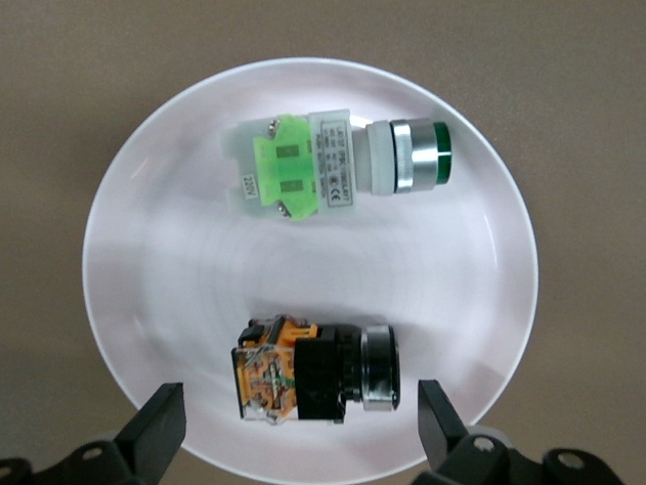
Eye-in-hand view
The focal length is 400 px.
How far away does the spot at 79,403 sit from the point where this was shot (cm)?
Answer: Approx. 20.0 cm.
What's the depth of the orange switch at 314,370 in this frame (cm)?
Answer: Approx. 15.6 cm.
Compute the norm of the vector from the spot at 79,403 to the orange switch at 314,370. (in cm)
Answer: Approx. 13.2 cm.
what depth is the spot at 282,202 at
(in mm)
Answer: Approx. 140 mm.
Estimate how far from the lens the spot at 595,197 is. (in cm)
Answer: Approx. 16.5 cm.
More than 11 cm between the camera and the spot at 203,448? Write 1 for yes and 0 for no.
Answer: 1
